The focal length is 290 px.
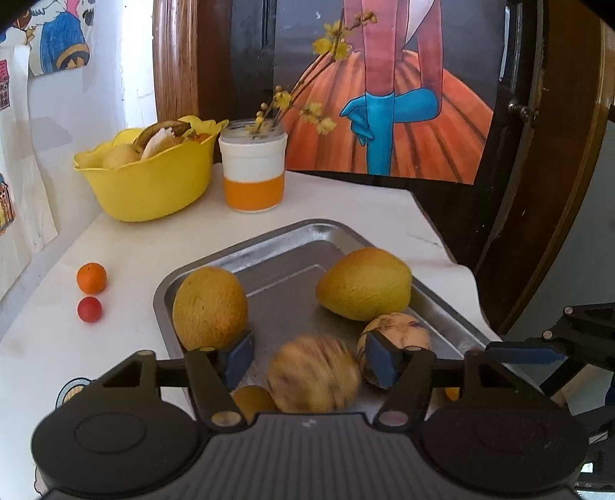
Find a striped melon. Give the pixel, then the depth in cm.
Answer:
[399, 327], 16.5 cm

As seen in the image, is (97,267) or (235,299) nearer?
(235,299)

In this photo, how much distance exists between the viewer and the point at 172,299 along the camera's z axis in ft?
0.736

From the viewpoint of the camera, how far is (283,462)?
4.5 cm

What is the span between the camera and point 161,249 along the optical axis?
0.287 m

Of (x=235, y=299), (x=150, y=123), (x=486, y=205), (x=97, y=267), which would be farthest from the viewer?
(x=486, y=205)

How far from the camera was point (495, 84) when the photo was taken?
535 millimetres

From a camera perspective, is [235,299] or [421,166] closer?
[235,299]

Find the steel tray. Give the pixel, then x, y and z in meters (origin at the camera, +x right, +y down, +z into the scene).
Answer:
[291, 239], at (-0.018, -0.028, 0.291)

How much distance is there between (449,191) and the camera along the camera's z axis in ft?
2.479

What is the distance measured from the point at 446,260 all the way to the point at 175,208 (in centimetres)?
32.9

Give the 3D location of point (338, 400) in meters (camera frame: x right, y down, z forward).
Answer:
(0.015, 0.067, 0.132)

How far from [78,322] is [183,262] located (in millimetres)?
127

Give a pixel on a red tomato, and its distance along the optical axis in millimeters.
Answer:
(90, 309), 192 millimeters

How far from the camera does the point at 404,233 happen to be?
338 mm

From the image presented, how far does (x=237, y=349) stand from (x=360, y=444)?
78 mm

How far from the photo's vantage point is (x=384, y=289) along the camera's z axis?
0.625ft

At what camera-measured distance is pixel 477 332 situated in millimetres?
197

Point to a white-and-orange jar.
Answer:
[253, 177]

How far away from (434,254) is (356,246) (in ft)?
0.339

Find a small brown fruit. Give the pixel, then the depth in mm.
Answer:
[252,400], 145 mm

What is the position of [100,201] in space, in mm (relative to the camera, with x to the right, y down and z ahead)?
(-266, -82, 284)
